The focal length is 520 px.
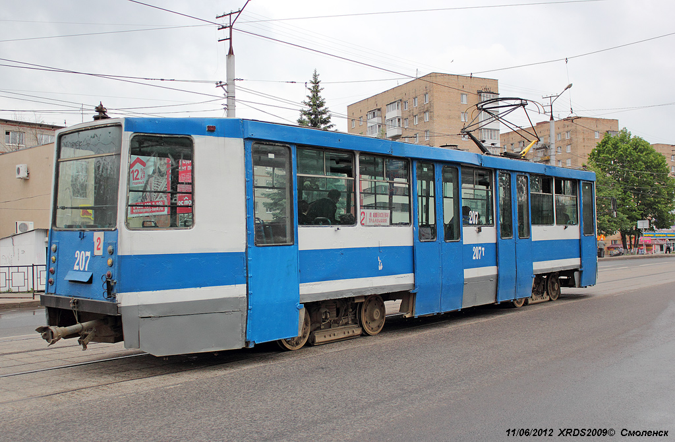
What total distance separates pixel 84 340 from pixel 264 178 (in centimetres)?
293

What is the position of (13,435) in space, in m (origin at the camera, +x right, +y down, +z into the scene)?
(-2.67, 1.77, 4.30)

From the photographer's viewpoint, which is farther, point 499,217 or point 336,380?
point 499,217

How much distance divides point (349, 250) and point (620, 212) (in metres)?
57.5

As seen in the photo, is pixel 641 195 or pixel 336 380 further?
pixel 641 195

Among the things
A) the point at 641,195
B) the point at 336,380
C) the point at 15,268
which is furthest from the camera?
the point at 641,195

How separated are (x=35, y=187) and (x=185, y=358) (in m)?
24.7

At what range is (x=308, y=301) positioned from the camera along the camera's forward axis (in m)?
7.36

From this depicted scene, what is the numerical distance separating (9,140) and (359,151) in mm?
51071

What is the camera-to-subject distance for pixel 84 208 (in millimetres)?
6516

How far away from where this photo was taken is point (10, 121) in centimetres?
4716

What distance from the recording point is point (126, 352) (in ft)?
24.6

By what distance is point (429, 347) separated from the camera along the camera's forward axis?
7.62 m

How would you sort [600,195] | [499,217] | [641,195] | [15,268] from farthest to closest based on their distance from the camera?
[641,195], [600,195], [15,268], [499,217]

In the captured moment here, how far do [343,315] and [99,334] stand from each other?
11.7 feet

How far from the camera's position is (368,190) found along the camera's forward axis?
821cm

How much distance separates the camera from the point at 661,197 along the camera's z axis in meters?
59.8

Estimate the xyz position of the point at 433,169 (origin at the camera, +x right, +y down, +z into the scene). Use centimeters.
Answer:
(174, -93, 949)

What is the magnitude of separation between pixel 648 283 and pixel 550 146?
10521mm

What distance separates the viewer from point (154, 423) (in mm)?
4527

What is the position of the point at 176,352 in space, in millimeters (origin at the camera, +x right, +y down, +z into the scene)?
(-1893, 1551, 6156)

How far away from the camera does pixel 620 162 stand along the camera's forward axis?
5844 centimetres

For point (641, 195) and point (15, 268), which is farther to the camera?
point (641, 195)
